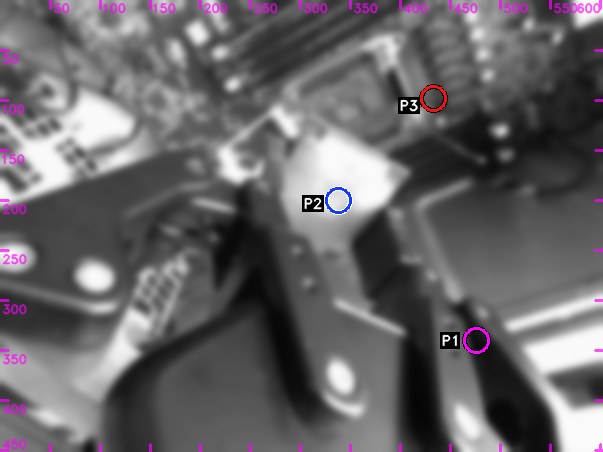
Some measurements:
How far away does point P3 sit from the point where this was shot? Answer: About 265 mm
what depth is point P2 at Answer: About 145 mm
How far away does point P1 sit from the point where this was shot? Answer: About 105 mm
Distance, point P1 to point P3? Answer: About 206 mm
